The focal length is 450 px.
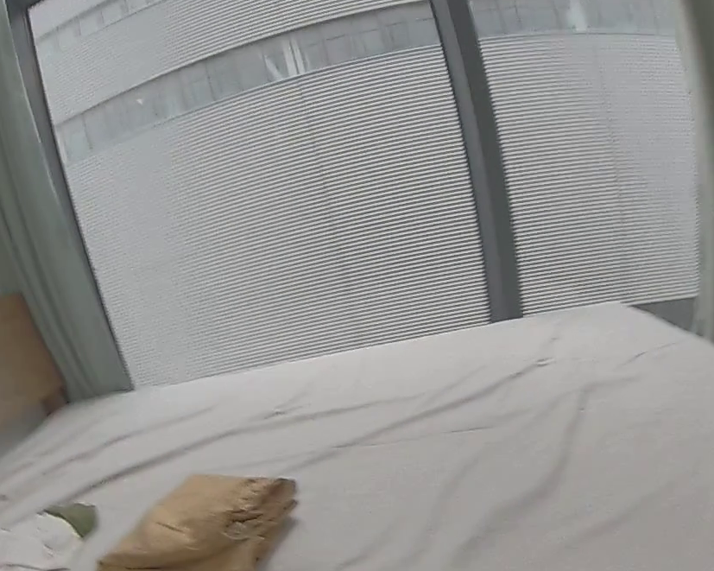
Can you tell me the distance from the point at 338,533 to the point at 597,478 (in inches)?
13.79

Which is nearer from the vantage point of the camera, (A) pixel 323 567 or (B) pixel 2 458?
(A) pixel 323 567

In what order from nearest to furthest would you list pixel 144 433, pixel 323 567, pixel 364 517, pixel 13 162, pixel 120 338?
pixel 323 567 < pixel 364 517 < pixel 144 433 < pixel 13 162 < pixel 120 338

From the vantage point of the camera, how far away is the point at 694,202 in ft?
4.335

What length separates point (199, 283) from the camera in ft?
4.965

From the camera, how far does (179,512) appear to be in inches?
22.10

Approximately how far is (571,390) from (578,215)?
76.4cm

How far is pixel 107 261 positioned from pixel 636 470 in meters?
1.661

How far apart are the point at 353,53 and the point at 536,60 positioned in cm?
55.0

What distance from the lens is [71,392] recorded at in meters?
1.445

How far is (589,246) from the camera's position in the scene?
1.376 metres

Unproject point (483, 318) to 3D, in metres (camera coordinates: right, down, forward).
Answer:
(0.428, 0.098, 1.512)

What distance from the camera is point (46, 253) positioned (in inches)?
52.86

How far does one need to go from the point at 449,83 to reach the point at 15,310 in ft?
5.324

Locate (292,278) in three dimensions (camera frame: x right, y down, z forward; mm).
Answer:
(-213, -27, 1502)

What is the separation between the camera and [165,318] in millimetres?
1526

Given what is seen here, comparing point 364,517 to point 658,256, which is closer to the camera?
point 364,517

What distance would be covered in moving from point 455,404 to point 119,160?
137.9cm

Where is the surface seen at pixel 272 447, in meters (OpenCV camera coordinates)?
(-0.157, 0.294, 0.785)

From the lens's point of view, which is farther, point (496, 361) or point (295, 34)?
point (295, 34)

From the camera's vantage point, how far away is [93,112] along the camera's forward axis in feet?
4.802

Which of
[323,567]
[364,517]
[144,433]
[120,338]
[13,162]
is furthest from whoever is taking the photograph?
[120,338]

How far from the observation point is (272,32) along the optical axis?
1.419 meters
